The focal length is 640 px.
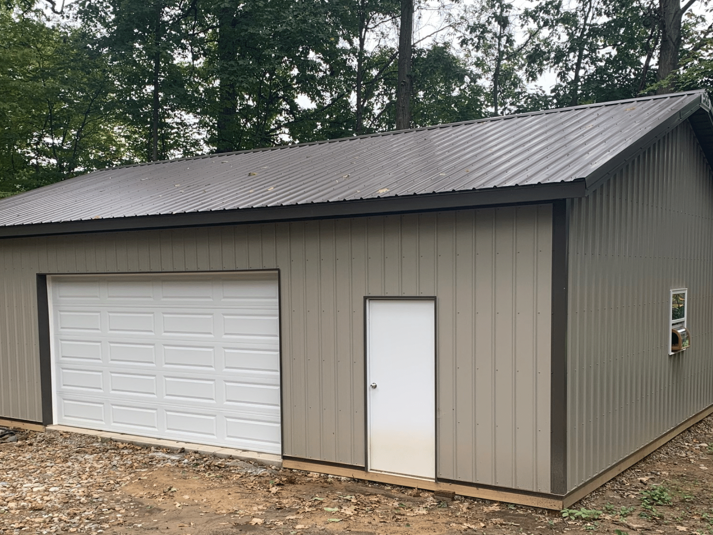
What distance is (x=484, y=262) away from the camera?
210 inches

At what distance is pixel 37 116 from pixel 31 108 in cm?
37

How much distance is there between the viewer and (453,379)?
5497 millimetres

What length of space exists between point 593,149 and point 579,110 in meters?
2.51

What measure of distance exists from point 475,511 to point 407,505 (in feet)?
1.82

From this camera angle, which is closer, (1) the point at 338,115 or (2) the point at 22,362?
(2) the point at 22,362

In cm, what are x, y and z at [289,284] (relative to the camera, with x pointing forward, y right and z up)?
(635, -67, -17)

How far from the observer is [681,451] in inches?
283

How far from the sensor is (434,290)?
5.58 m

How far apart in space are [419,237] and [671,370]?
3875mm

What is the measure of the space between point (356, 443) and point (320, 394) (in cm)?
58

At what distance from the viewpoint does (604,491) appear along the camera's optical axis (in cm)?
567

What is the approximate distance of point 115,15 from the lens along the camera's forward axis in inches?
659

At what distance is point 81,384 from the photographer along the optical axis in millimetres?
7967

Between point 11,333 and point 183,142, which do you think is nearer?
point 11,333

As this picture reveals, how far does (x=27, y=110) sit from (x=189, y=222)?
11462 millimetres

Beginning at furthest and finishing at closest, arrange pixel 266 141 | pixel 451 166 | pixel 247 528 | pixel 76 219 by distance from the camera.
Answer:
1. pixel 266 141
2. pixel 76 219
3. pixel 451 166
4. pixel 247 528

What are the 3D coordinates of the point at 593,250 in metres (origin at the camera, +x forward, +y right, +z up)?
(5.49, 2.02, 0.14)

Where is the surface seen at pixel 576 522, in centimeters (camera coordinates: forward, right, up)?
(486, 166, -193)

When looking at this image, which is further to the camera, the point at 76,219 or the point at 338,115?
the point at 338,115

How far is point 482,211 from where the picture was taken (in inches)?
210

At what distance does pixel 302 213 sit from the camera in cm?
594

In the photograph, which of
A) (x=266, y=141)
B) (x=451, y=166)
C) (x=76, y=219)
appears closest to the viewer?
(x=451, y=166)
